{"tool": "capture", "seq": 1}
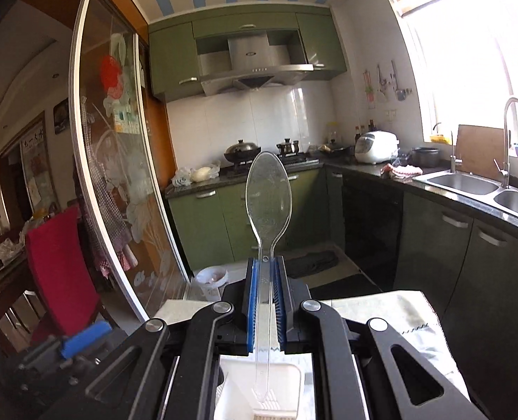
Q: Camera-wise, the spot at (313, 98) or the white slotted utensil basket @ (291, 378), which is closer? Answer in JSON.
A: {"answer": "white slotted utensil basket @ (291, 378)"}
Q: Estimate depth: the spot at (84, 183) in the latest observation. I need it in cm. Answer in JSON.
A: {"answer_cm": 62.9}
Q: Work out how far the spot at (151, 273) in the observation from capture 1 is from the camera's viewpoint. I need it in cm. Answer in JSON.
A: {"answer_cm": 110.9}
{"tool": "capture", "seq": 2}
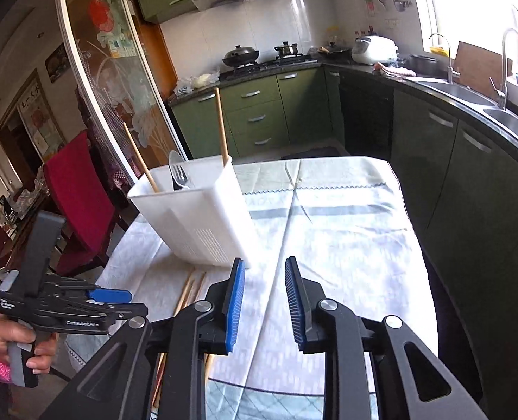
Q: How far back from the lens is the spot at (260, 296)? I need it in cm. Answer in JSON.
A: {"answer_cm": 27.9}
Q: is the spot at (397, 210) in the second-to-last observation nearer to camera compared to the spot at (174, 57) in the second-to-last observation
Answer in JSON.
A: {"answer": true}
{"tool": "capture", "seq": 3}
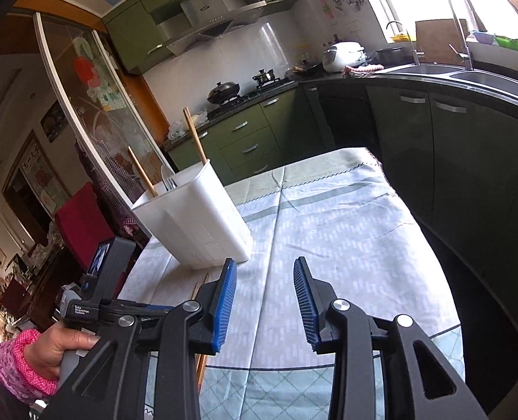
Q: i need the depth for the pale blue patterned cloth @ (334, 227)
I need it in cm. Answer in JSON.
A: {"answer_cm": 31.5}
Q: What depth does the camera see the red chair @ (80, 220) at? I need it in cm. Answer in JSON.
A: {"answer_cm": 86.7}
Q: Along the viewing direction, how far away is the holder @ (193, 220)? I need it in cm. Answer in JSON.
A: {"answer_cm": 29.1}
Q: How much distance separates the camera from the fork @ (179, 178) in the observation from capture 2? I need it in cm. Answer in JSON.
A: {"answer_cm": 28.4}
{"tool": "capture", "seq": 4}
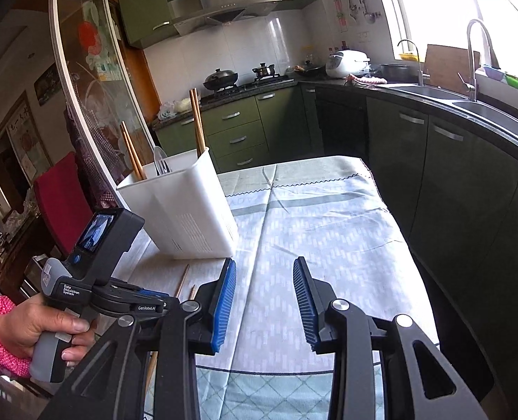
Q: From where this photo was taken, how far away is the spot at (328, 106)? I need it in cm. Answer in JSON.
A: {"answer_cm": 127.9}
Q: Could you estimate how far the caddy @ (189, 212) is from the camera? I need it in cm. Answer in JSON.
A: {"answer_cm": 27.3}
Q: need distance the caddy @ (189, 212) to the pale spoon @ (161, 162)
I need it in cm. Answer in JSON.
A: {"answer_cm": 9.7}
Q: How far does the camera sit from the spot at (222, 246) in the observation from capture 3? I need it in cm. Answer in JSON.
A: {"answer_cm": 32.0}
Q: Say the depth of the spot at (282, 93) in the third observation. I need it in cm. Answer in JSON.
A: {"answer_cm": 162.4}
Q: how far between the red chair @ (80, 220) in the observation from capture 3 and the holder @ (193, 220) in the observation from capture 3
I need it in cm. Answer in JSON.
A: {"answer_cm": 103.3}
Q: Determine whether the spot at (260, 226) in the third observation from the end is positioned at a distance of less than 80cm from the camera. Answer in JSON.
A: {"answer": true}
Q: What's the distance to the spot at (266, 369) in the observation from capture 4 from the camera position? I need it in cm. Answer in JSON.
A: {"answer_cm": 18.2}
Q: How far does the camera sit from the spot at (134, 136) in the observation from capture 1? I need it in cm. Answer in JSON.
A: {"answer_cm": 118.8}
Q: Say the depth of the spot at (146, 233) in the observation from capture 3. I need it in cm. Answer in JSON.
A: {"answer_cm": 101.9}
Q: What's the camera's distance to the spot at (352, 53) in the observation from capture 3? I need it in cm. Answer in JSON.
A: {"answer_cm": 110.2}
